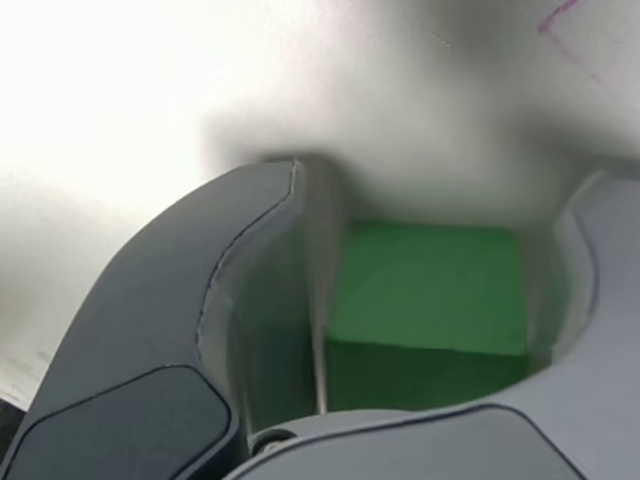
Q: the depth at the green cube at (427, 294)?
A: Approximately 0.127 metres.
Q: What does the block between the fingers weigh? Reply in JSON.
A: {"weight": null, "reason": "can't tell from the photo"}
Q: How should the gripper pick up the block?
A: Keep it centred between the fingers and close them gently on opposite sides before lifting.
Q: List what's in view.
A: Grey gripper fingers, a green block, a whitish surface with a pinkish-purple mark
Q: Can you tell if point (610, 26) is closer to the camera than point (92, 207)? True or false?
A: True.
